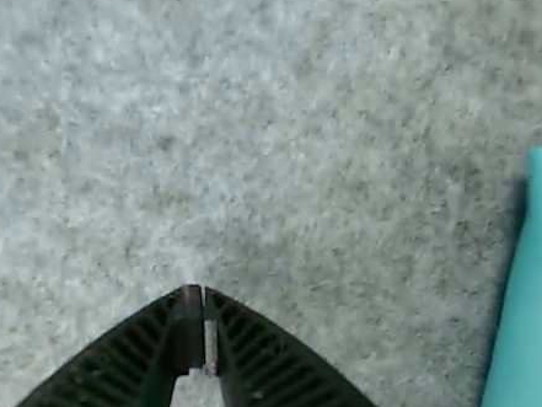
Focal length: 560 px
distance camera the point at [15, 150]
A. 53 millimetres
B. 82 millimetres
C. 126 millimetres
C. 126 millimetres
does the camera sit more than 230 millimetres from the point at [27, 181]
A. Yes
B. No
B. No
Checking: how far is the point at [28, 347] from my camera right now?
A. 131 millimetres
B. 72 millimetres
A. 131 millimetres
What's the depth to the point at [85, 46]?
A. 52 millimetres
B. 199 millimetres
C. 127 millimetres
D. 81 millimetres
C. 127 millimetres
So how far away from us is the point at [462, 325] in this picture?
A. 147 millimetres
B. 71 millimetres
A. 147 millimetres
